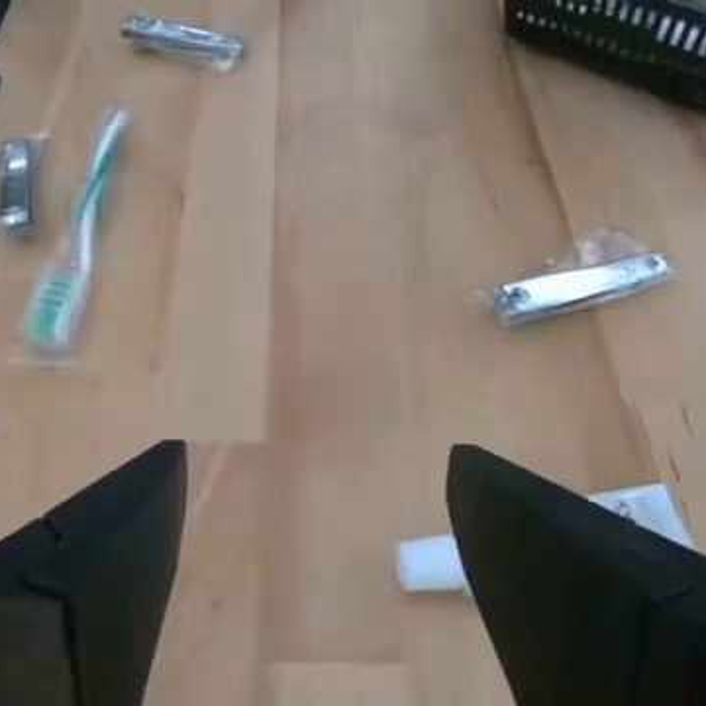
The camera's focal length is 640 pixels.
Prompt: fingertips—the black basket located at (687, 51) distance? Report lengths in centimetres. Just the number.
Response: 32.3

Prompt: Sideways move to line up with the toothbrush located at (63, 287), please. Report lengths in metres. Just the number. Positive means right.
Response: -0.103

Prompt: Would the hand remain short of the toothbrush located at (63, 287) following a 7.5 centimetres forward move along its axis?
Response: yep

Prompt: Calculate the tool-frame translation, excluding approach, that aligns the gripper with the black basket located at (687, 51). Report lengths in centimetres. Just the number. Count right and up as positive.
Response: (19.3, 8.7)

